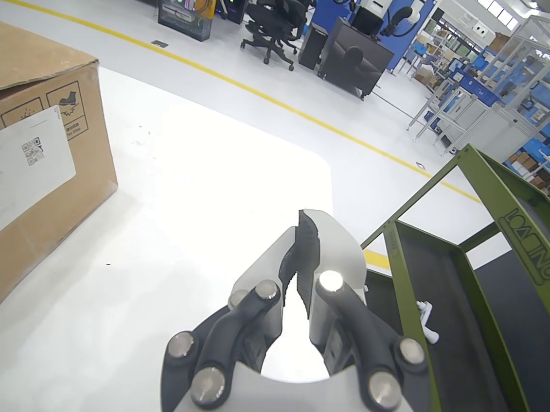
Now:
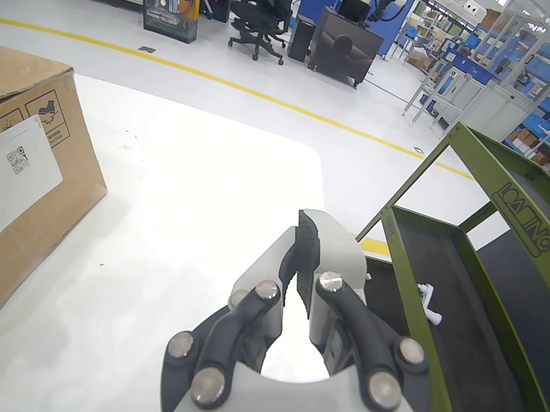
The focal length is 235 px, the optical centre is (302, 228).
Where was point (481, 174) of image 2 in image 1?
[488, 197]
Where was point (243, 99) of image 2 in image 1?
[252, 101]
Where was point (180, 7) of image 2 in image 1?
[196, 5]
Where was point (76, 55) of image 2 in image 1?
[90, 44]
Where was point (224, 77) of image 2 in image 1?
[235, 77]
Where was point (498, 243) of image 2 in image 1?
[496, 264]
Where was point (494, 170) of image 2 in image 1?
[502, 195]
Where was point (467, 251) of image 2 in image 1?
[466, 271]
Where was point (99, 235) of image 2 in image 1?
[106, 233]
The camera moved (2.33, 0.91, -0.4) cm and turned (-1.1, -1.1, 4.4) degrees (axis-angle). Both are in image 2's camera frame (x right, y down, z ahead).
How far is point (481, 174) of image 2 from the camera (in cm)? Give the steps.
Match in image 1: (488, 197)
Lens distortion: too large to triangulate
Depth ≈ 49.6 cm
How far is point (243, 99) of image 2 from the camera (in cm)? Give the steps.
Match in image 1: (252, 101)
Lens distortion: small
Without the rotation = (252, 101) rotated by (1.1, 1.1, -4.4) degrees = (246, 100)
Shift in x = 246 - 243 = 3 px, too small to triangulate
Depth ≈ 189.0 cm
